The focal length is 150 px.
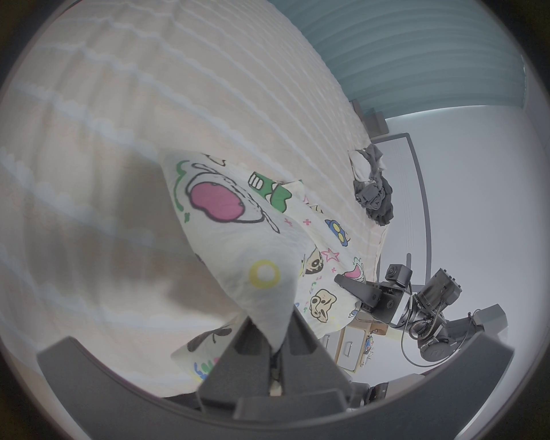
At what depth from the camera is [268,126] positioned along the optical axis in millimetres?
235

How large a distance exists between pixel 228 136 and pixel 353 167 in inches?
24.54

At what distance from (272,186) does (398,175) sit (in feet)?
5.030

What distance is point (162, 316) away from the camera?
0.101 metres

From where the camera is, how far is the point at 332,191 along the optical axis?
41.0 centimetres

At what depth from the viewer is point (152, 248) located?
104 mm

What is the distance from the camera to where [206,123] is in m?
0.154

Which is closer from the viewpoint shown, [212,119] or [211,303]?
[211,303]

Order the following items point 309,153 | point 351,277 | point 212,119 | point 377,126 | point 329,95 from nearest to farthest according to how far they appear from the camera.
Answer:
point 212,119
point 351,277
point 309,153
point 329,95
point 377,126

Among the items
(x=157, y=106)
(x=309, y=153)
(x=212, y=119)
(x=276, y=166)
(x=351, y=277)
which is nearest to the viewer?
(x=157, y=106)

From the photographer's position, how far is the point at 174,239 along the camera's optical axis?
119mm

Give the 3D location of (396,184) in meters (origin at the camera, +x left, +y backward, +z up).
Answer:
(-1.111, -1.097, 0.327)

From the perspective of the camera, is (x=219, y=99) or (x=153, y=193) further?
(x=219, y=99)

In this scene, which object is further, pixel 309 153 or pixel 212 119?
pixel 309 153

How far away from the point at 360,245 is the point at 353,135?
25.27 inches

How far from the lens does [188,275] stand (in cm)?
12.5

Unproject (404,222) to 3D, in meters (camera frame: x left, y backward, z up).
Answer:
(-1.080, -0.996, -0.021)

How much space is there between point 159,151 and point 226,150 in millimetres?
81

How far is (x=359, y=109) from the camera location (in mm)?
1252

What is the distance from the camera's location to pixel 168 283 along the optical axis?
0.110 meters

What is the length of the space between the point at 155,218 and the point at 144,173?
1.78 inches

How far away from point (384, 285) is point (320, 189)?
25.0cm

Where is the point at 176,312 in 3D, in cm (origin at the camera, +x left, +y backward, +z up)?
(9.4, -11.1, -8.7)
